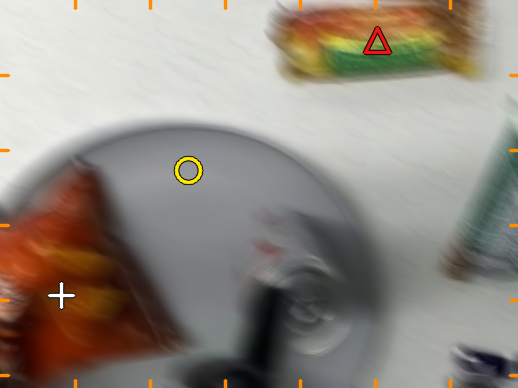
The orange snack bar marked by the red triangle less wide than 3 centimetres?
No.
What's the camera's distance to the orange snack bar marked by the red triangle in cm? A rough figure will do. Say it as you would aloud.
Forty-four centimetres.
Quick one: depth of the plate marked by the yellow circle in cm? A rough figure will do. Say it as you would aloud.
Forty-six centimetres.
